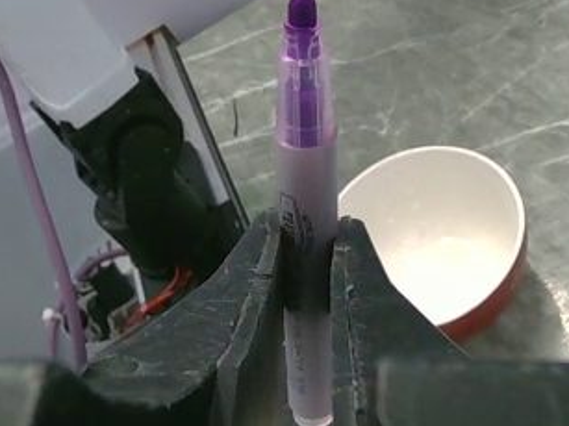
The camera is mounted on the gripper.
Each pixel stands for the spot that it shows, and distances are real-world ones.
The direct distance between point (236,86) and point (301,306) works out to 52.3 centimetres.
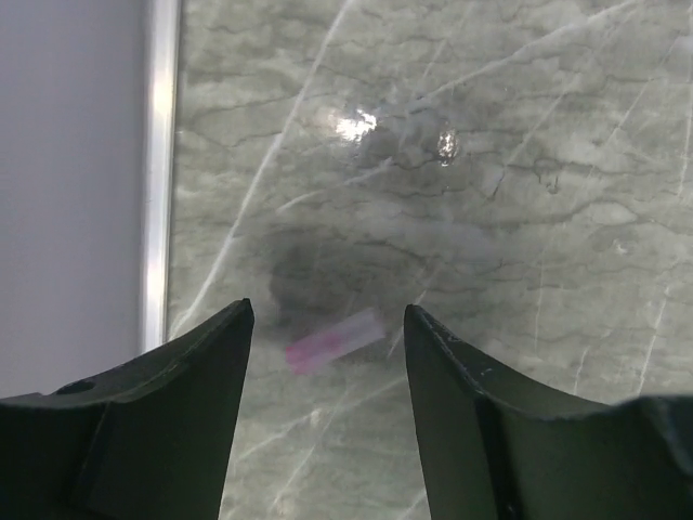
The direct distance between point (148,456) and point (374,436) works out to 12.3 centimetres.
